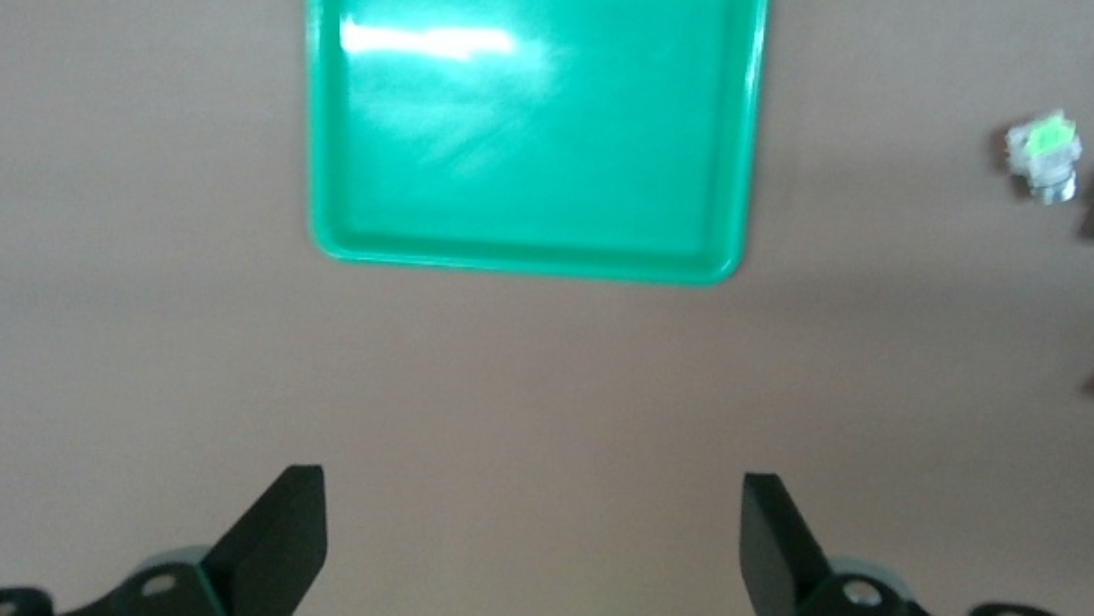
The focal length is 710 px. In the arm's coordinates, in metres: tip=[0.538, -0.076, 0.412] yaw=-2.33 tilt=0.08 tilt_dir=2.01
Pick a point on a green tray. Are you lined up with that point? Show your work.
Green tray: pixel (534, 99)
Where the gripper would land: (581, 241)
Gap right in the image ≈ -0.035 m
Gap up in the image ≈ 0.113 m
Image right, in the arm's axes = (cos(yaw), sin(yaw)) = (cos(-2.33), sin(-2.33)) = (-0.688, -0.725)
Image up, in the arm's axes = (-sin(yaw), cos(yaw)) = (0.725, -0.688)
Move = gap right × image right + gap up × image up = -0.035 × (-0.688, -0.725) + 0.113 × (0.725, -0.688) = (0.106, -0.052) m
New position = tip + move = (0.538, -0.076) + (0.106, -0.052) = (0.644, -0.128) m
Distance to move = √(0.106² + (-0.052)²) = 0.118 m
Lined up (within 0.02 m)? 0.118 ≥ 0.02, so no
